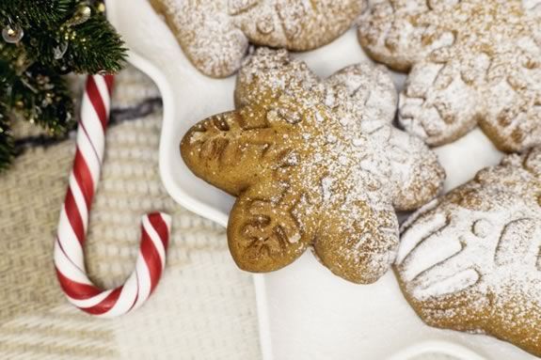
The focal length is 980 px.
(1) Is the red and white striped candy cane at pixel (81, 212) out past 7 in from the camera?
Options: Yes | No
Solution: Yes
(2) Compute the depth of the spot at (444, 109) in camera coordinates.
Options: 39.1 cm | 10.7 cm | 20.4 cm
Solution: 39.1 cm
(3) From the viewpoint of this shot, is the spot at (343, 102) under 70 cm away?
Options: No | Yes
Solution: Yes
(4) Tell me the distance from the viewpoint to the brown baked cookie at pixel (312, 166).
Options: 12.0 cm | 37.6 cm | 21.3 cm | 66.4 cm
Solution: 37.6 cm
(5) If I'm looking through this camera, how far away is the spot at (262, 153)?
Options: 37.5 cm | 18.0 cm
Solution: 37.5 cm
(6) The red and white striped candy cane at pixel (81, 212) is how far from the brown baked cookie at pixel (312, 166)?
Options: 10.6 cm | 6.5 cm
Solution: 10.6 cm
